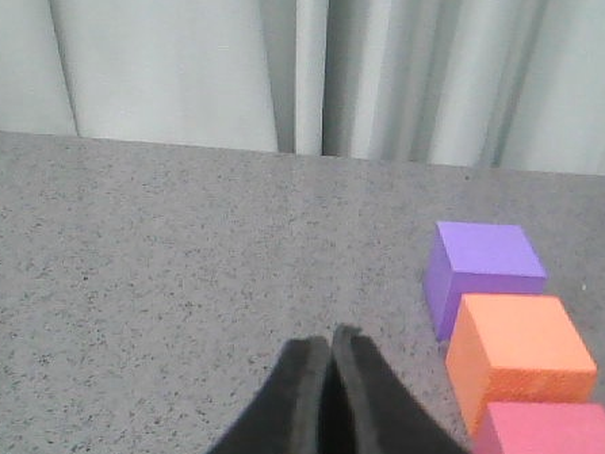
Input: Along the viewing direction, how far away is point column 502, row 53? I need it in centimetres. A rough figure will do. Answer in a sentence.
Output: The estimated depth of point column 502, row 53 from the camera is 63cm.
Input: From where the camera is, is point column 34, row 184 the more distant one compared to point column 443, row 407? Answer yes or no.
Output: yes
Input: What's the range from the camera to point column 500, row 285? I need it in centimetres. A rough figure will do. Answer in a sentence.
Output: In this image, the depth of point column 500, row 285 is roughly 42cm.
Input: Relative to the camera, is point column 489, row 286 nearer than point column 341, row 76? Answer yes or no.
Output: yes
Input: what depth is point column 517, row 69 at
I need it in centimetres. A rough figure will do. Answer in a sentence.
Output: The distance between the lens and point column 517, row 69 is 67cm.
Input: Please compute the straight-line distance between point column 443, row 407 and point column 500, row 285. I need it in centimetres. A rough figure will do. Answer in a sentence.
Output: A straight line from point column 443, row 407 to point column 500, row 285 would be 9cm long.
